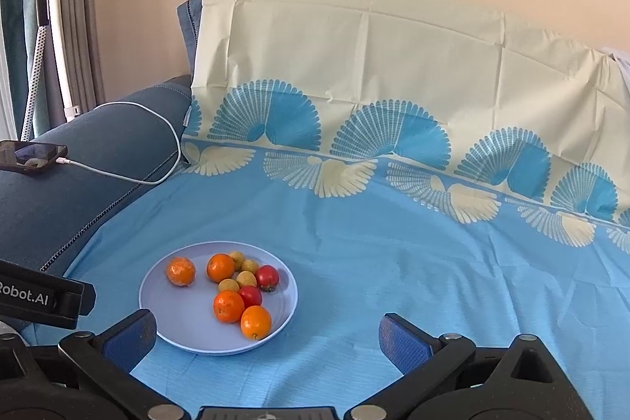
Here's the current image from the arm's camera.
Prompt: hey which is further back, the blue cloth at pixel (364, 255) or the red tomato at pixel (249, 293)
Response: The blue cloth.

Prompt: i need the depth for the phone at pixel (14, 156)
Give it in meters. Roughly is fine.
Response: About 0.41m.

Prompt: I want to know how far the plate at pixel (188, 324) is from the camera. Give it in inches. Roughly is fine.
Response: About 15in.

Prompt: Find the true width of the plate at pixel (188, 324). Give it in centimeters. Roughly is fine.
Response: About 19cm.

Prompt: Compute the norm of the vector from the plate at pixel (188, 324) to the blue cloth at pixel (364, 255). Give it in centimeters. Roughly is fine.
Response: About 28cm.

